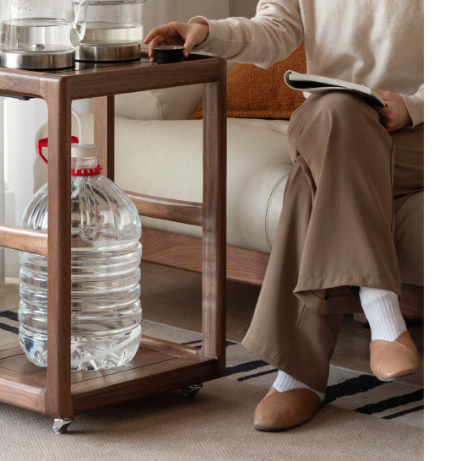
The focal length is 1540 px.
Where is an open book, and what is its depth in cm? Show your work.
Pixel: (328, 85)
Edges: (284, 77), (382, 97)
Size in pixels = √((382 - 284)² + (97 - 77)²) = 100 px
Physical size ≈ 17.4 cm
Depth = focal length × physical size / size in pixels = 1540 × 17.4 / 100 = 268.0 cm
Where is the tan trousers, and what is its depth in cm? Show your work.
Pixel: (331, 231)
Edges: (288, 373), (369, 107)
Size in pixels = √((369 - 288)² + (373 - 107)²) = 278 px
Physical size ≈ 48.4 cm
Depth = focal length × physical size / size in pixels = 1540 × 48.4 / 278 = 268.1 cm
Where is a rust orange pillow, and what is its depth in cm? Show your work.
Pixel: (263, 89)
Edges: (191, 119), (305, 72)
Size in pixels = √((305 - 191)² + (119 - 72)²) = 123 px
Physical size ≈ 28.9 cm
Depth = focal length × physical size / size in pixels = 1540 × 28.9 / 123 = 361.8 cm
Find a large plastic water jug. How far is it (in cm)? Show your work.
Pixel: (89, 271)
Edges: (84, 369), (91, 144)
Size in pixels = √((91 - 84)² + (369 - 144)²) = 225 px
Physical size ≈ 41.0 cm
Depth = focal length × physical size / size in pixels = 1540 × 41.0 / 225 = 280.6 cm
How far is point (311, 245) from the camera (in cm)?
265.1
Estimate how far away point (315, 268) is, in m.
2.656
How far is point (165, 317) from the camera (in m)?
3.405
